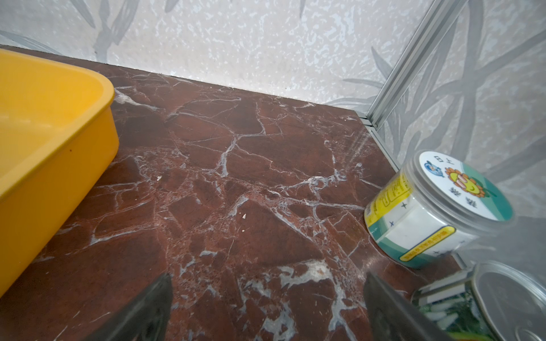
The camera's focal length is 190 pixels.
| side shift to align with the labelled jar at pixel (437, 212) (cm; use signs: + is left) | -14.3 |
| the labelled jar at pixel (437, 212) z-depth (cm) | 16.2 |
